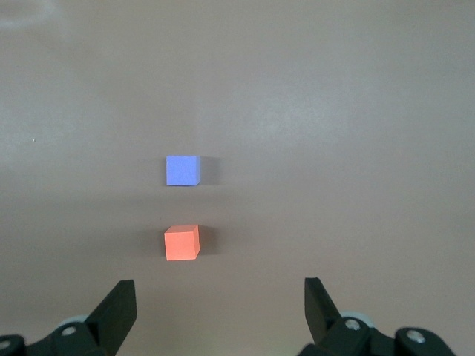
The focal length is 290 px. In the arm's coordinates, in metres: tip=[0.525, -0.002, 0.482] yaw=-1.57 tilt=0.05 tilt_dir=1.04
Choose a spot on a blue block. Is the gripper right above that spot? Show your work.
Blue block: at (182, 167)
Spot straight below the gripper: (242, 186)
Error right in the picture ≈ -0.120 m
Error up in the picture ≈ 0.047 m
Picture right, in the arm's axes = (cos(yaw), sin(yaw)) = (cos(-1.57), sin(-1.57)) = (0.001, -1.000)
Picture up, in the arm's axes = (-sin(yaw), cos(yaw)) = (1.000, 0.001)
Move = error right × picture right + error up × picture up = -0.120 × (0.001, -1.000) + 0.047 × (1.000, 0.001) = (0.047, 0.120) m
New position = tip + move = (0.525, -0.002) + (0.047, 0.120) = (0.572, 0.118) m
Distance to move = √(0.047² + 0.120²) = 0.129 m
Lined up (within 0.02 m)? 0.129 ≥ 0.02, so no
